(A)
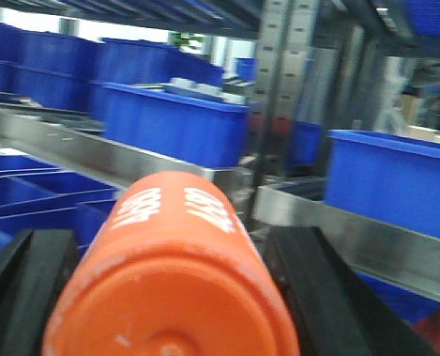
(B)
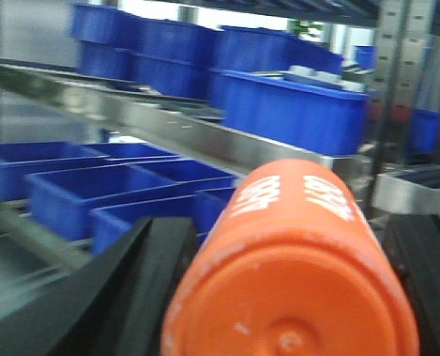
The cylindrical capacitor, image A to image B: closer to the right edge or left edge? Right edge.
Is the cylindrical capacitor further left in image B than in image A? No.
